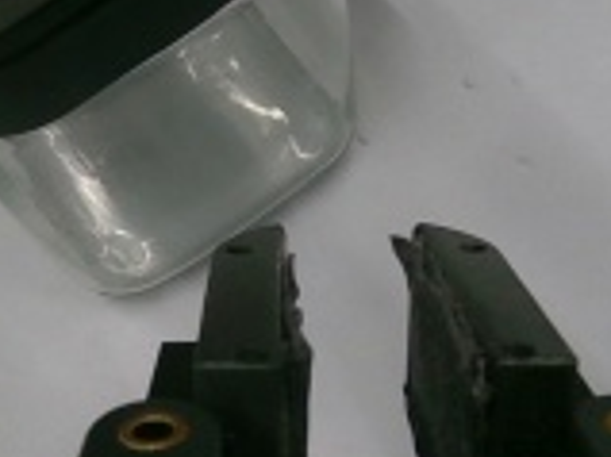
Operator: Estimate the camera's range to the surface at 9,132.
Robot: 0.110 m
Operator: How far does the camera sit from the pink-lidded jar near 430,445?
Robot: I can't find the pink-lidded jar in this picture.
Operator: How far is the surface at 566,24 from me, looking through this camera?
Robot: 0.193 m
